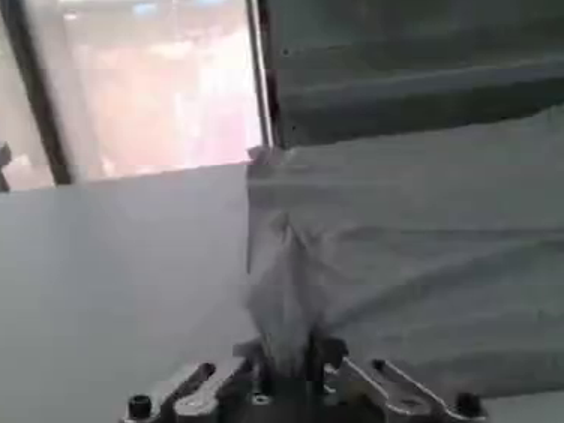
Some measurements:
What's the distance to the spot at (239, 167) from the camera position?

0.439 m.

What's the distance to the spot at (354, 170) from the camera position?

0.405 m.

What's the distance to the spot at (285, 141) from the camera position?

1.375 m.

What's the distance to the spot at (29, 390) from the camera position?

0.220 m.

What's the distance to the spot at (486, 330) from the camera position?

0.228 m.

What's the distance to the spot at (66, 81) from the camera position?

1.507 m.

